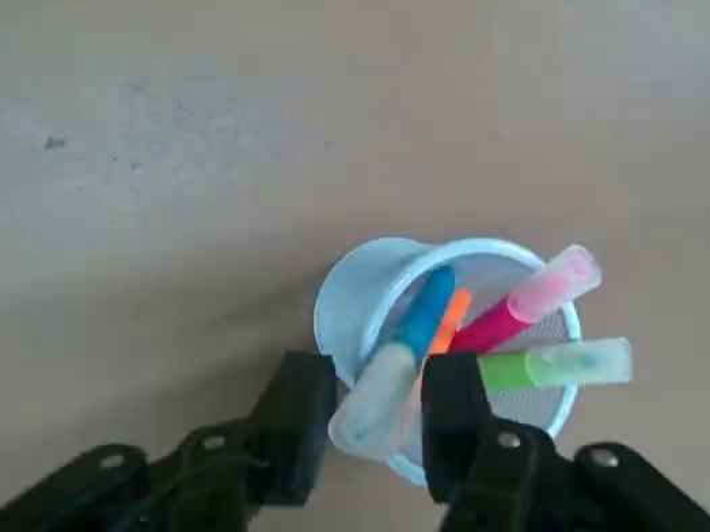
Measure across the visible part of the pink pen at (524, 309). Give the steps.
Physical size ≈ 1.5 cm
Endpoints: (513, 291), (534, 324)
Size in pixels = sqrt((534 - 513)^2 + (324 - 291)^2) = 39 px
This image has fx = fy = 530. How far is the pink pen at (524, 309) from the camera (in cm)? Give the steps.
Depth = focal length * physical size / size in pixels = 530 * 1.5 / 39 = 20.4 cm
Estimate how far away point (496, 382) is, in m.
0.203
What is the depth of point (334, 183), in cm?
26.3
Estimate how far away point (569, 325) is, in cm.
20.4
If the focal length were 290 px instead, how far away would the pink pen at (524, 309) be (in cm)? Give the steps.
Depth = focal length * physical size / size in pixels = 290 * 1.5 / 39 = 11.2 cm
